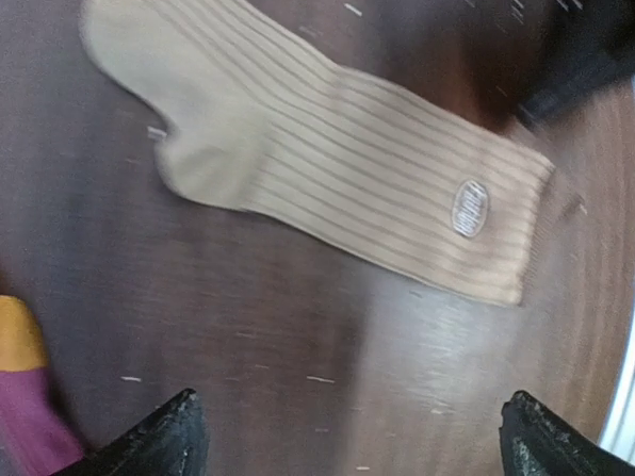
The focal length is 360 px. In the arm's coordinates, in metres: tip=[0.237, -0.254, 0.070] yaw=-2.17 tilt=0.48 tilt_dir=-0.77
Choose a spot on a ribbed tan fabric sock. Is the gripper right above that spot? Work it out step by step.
Ribbed tan fabric sock: pixel (285, 134)
Going straight down, the gripper lands at: (341, 353)
Gap right in the picture ~ -0.027 m
Gap up in the picture ~ 0.099 m
Picture right, in the arm's axes = (cos(yaw), sin(yaw)) = (cos(-2.17), sin(-2.17)) = (-0.564, -0.826)
Picture up, in the arm's axes = (-sin(yaw), cos(yaw)) = (0.826, -0.564)
Move = gap right * picture right + gap up * picture up = -0.027 * (-0.564, -0.826) + 0.099 * (0.826, -0.564) = (0.097, -0.034) m
Target = tip + move = (0.237, -0.254) + (0.097, -0.034) = (0.334, -0.288) m
Distance to move = sqrt(0.097**2 + (-0.034)**2) = 0.103 m
Lined up (within 0.02 m)? 0.103 >= 0.02, so no
